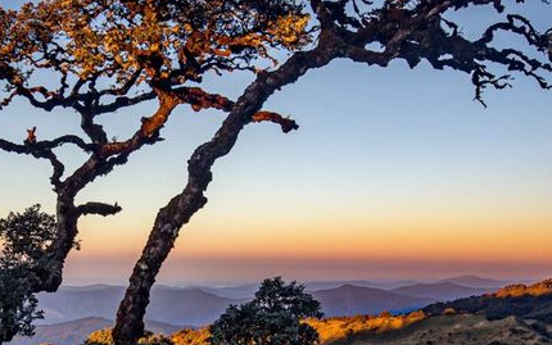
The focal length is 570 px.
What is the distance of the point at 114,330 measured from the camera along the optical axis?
1274 centimetres

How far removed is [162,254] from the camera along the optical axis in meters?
13.1

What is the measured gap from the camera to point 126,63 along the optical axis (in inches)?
576

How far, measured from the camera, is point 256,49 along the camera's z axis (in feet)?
49.5

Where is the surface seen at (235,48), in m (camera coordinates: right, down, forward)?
(-1.18, -3.10, 15.10)

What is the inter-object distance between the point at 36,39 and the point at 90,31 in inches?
83.6

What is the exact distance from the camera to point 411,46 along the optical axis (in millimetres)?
17728

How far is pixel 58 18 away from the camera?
14734 millimetres

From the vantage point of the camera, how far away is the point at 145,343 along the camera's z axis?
12.9 meters

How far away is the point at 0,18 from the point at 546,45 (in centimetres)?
1465

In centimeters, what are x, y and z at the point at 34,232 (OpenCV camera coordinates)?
(-631, 153, 1385)

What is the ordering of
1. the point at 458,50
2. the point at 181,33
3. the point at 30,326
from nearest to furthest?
the point at 30,326, the point at 181,33, the point at 458,50

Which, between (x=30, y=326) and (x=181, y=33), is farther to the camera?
(x=181, y=33)

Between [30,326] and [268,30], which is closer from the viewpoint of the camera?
[30,326]

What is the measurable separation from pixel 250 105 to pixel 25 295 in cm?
737

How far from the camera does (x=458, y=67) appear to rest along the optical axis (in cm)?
1844

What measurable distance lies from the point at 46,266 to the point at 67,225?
204 centimetres

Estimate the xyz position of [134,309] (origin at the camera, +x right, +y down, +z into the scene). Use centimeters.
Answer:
(-328, 316, 1253)

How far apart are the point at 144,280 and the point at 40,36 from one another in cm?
745

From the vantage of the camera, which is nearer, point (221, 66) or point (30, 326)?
point (30, 326)

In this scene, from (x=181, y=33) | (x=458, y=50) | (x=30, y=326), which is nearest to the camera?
(x=30, y=326)

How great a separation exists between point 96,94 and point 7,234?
5.13 metres

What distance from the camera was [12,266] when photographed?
12219 millimetres
